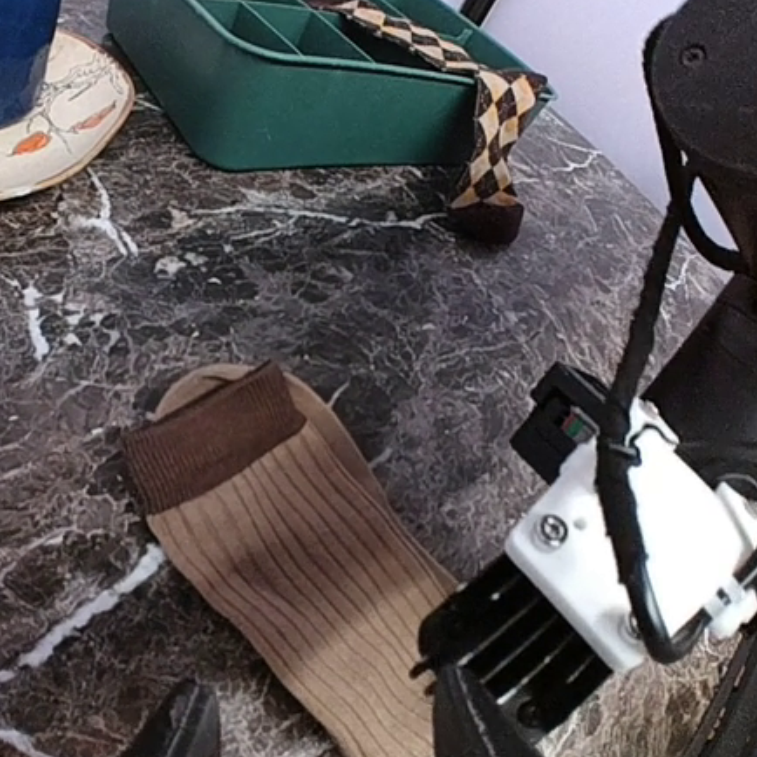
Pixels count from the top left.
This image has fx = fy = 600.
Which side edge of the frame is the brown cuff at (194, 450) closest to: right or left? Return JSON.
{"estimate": "left"}
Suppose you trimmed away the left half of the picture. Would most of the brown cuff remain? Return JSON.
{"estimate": "no"}
